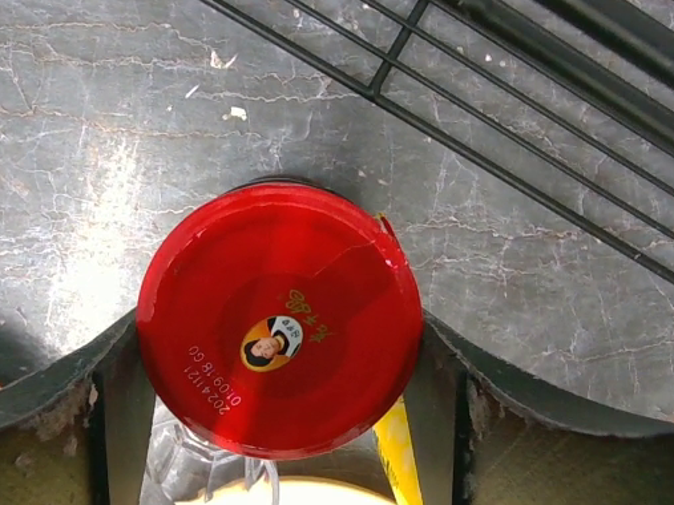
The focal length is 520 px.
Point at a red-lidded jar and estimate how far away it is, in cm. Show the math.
Pixel: (279, 312)
Endpoints: (218, 199), (341, 445)
Span in the image = √((341 − 218)² + (445 − 199)²) = 275 px
Actual span ≈ 6.2 cm
Depth = focal length × actual span ÷ span in the image = 520 × 6.2 ÷ 275 = 11.7 cm
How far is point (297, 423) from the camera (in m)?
0.117
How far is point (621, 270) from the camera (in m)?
0.254
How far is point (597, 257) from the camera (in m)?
0.253
